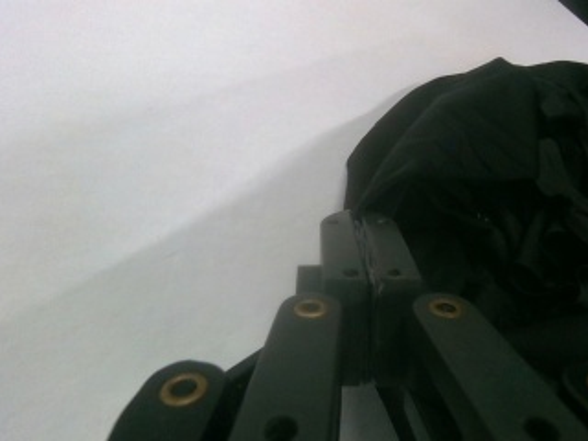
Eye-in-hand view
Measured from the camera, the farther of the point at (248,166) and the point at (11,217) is the point at (248,166).
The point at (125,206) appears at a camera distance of 14.8 centimetres.
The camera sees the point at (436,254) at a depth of 16.0 centimetres.
